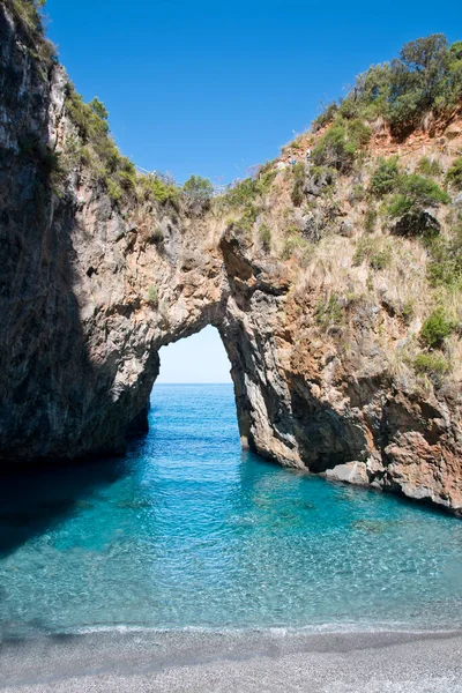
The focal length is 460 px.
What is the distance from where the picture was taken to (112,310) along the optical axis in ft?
59.0

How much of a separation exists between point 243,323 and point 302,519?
1047cm

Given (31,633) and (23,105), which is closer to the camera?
(31,633)

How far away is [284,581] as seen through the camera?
9.65 m

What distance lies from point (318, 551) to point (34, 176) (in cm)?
1261

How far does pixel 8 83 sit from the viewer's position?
466 inches

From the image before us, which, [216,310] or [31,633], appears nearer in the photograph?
[31,633]

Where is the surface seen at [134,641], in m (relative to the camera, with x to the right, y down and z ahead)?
(-1.57, 4.82, 7.46)

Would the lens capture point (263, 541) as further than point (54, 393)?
No

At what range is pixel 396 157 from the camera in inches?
788

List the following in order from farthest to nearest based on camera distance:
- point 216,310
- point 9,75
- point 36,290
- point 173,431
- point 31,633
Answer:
1. point 173,431
2. point 216,310
3. point 36,290
4. point 9,75
5. point 31,633

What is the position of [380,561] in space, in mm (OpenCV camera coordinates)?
(3451, 4970, 10547)

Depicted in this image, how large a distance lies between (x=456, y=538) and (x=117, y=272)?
14.4m

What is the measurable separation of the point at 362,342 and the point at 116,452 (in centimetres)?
1450

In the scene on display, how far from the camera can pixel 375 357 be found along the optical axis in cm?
1623

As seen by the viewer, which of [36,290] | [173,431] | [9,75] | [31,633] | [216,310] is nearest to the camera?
[31,633]

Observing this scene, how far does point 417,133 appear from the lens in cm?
2141

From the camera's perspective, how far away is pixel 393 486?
52.5 feet

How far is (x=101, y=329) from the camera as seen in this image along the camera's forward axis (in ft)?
57.8

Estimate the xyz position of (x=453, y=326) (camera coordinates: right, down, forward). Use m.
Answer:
(7.19, -0.65, 14.78)

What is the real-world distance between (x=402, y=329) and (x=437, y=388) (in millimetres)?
2777

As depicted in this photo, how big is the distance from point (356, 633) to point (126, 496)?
10371 mm

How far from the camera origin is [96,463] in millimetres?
22094
